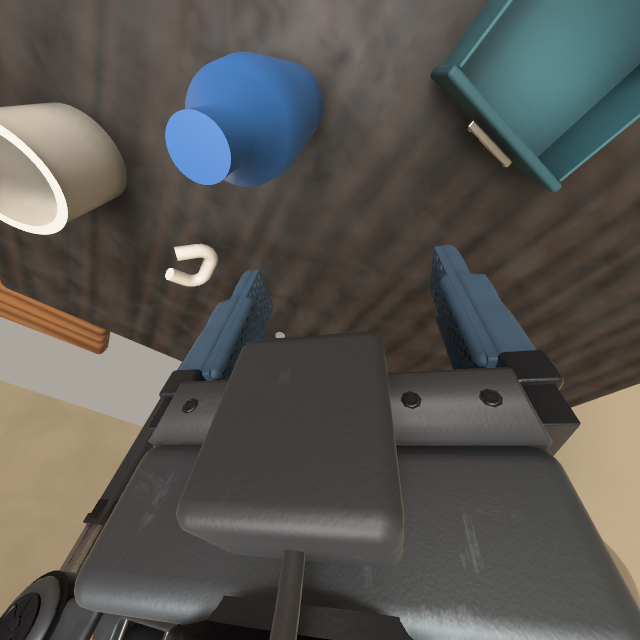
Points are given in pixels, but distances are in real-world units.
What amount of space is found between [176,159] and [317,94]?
0.187m

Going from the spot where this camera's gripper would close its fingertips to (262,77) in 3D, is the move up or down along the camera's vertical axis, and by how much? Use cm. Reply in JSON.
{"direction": "up", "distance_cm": 9.3}

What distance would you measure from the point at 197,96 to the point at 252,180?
42 mm

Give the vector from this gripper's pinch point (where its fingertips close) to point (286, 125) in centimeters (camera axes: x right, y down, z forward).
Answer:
(-3.2, -7.8, -1.5)

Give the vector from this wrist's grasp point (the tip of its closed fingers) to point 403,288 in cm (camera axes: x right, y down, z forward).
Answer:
(11.1, -2.4, 24.8)

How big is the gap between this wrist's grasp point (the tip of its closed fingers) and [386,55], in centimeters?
23.4

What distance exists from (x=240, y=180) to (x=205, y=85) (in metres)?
0.042

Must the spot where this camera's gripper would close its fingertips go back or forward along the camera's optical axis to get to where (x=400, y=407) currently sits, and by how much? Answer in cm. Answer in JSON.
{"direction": "back", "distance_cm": 9.1}

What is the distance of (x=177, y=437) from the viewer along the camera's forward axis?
0.071 metres

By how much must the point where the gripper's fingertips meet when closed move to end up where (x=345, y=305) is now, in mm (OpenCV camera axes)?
(27, 0, 280)

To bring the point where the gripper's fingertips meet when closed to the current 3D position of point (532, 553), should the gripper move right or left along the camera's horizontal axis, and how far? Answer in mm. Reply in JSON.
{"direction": "right", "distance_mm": 19}

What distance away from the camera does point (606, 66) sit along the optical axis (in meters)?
0.228

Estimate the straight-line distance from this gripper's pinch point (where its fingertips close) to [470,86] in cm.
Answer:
18.5

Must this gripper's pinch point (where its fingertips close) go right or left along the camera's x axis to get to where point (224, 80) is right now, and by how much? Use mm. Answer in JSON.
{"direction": "left", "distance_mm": 58}

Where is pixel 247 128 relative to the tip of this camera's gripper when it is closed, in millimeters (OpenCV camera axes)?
(-48, -66, -30)

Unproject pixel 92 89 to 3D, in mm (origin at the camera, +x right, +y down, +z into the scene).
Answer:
(-233, -237, 277)

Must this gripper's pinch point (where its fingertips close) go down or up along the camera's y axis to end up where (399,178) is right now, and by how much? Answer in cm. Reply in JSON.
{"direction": "up", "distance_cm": 13.7}

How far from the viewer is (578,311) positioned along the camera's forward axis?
1.322 ft

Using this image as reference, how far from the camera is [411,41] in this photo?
23.4 centimetres

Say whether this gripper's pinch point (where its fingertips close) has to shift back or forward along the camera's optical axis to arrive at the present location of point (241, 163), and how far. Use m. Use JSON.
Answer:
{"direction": "back", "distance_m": 0.027}
